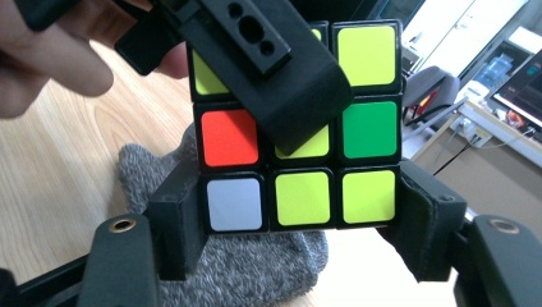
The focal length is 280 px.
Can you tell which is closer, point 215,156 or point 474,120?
point 215,156

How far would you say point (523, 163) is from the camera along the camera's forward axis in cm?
122.8

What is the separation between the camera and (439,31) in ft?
12.332

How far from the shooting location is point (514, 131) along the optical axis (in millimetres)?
1226

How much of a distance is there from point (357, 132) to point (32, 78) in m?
0.133

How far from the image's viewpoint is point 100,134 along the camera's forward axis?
242 millimetres

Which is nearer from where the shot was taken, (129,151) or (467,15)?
(129,151)

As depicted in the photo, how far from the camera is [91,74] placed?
12.2 centimetres

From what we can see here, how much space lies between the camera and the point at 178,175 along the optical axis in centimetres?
8.1

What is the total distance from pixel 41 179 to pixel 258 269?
0.160 m

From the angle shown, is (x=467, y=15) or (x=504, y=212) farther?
(x=467, y=15)

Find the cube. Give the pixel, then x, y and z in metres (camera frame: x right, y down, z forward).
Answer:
(367,128), at (0.026, -0.007, 0.075)

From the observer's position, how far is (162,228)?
0.226 ft

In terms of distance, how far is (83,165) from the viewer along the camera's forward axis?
0.694ft

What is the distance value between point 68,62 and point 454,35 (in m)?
4.610

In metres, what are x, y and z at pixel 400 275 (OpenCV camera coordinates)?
(0.133, 0.125, 0.282)

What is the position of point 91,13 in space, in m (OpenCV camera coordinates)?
(-0.073, -0.057, 0.113)

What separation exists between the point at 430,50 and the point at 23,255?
4.643 m
